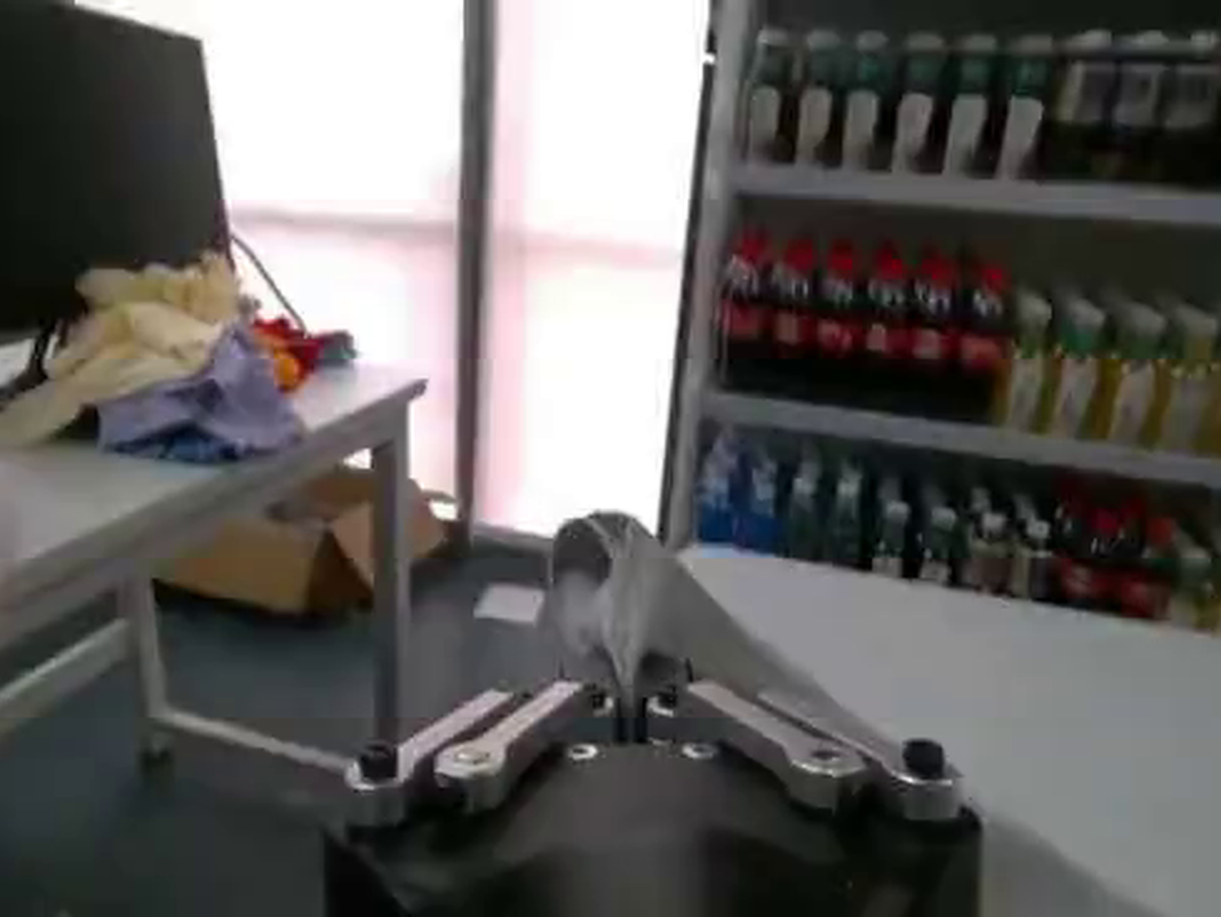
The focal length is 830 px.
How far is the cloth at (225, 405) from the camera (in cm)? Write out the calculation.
Physical span ≈ 14.0 cm
Edge pixels: (146, 452), (272, 378)
Span in the image = √((272 - 146)² + (452 - 378)²) = 146 px
Distance from the camera = focal length · physical span / span in the image = 830 · 14.0 / 146 = 79.6 cm
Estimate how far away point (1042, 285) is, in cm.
146.0
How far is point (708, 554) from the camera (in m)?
0.63
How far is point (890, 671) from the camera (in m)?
0.50
